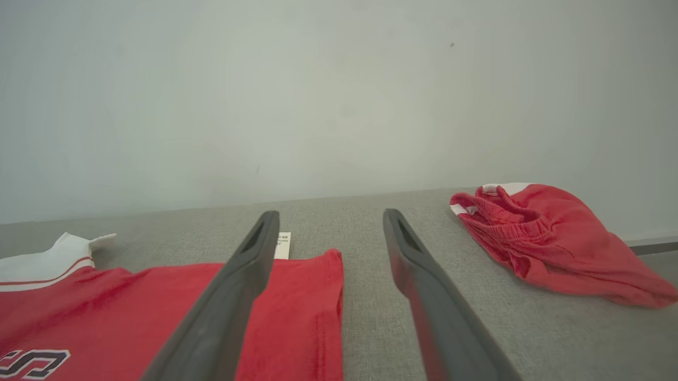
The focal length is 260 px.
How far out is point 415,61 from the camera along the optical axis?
451mm

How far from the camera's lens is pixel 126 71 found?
0.448m

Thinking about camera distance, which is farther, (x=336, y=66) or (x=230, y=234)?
(x=336, y=66)

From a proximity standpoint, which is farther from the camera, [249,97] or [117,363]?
[249,97]

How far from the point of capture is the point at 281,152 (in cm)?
52.8

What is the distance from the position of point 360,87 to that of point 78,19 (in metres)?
0.493

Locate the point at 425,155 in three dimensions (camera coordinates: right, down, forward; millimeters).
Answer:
(177, -113, 536)

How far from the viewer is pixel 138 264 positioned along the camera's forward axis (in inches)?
11.58

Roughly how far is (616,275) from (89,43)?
31.02 inches

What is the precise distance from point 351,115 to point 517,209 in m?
0.332

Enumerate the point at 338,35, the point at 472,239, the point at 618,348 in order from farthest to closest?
the point at 338,35 → the point at 472,239 → the point at 618,348

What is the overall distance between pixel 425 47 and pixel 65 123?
69.8 centimetres

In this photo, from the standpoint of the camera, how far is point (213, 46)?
0.435 metres

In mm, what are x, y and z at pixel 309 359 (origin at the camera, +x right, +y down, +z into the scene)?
(-22, 106, 184)

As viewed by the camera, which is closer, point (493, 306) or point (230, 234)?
point (493, 306)

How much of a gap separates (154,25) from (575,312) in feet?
2.215

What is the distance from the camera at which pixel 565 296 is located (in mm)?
226

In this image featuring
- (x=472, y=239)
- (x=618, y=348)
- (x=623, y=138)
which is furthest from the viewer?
(x=623, y=138)

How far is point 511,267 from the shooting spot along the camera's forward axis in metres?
0.248

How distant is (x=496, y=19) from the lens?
420mm

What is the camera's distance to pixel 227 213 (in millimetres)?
397

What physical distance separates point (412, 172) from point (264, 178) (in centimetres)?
31.5

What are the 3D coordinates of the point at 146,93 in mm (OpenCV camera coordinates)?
(-355, -215, 468)
